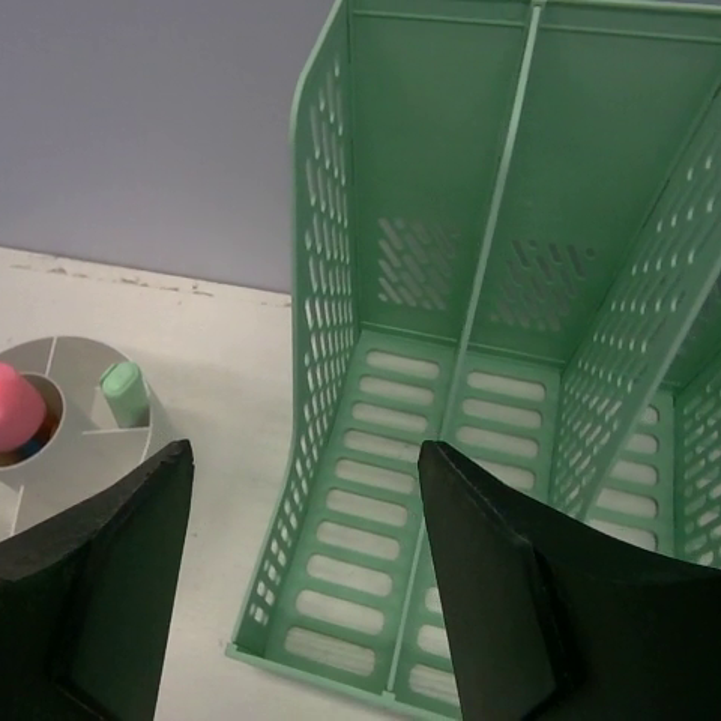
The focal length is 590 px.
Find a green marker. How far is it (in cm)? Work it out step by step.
Location: (122, 383)
Edges: (107, 401), (145, 390)
Apparent span = √((145 - 107)² + (401 - 390)²) = 40 px
Actual span ≈ 2.1 cm
Distance from the camera = focal length × actual span / apparent span = 590 × 2.1 / 40 = 31.0 cm
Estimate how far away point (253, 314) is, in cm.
50.6
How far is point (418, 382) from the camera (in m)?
0.45
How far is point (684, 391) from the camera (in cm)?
41.3
